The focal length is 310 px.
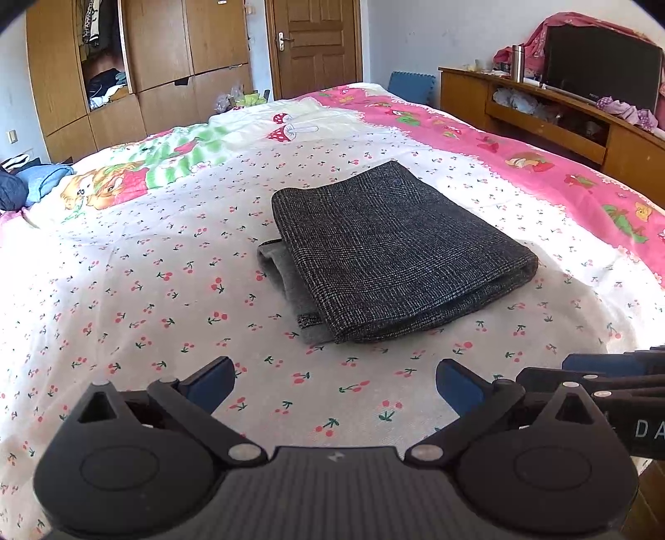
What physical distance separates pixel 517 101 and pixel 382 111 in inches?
26.48

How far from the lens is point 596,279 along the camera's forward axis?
240 mm

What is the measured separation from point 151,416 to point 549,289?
0.980ft

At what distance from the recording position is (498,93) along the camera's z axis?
41.29 inches

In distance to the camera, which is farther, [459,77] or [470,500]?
[459,77]

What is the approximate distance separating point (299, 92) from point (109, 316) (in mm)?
2984

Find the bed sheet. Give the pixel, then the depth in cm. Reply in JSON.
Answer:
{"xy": [166, 270], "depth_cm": 30.4}

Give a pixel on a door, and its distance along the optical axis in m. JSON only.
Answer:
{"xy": [316, 46], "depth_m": 2.286}

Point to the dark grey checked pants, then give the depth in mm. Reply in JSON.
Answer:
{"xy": [395, 254], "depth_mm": 262}

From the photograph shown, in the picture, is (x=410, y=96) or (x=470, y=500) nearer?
(x=470, y=500)

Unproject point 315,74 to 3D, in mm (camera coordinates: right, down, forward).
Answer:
(-197, -2078, 2475)

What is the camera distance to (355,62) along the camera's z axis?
8.329ft

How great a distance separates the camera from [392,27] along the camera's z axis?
2.010m

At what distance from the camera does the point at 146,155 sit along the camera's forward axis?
28.94 inches

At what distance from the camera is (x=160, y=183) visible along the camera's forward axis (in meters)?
0.535

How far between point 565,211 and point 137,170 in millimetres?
865

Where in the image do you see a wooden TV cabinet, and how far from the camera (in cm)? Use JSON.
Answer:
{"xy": [561, 121], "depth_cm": 85.6}

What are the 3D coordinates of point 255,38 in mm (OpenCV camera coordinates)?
(-716, -2259, 2037)

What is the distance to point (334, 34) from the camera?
2.262m

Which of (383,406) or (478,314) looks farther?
(478,314)

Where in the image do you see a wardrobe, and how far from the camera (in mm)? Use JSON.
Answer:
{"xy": [146, 62], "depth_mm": 1406}

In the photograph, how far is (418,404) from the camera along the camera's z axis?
0.171m
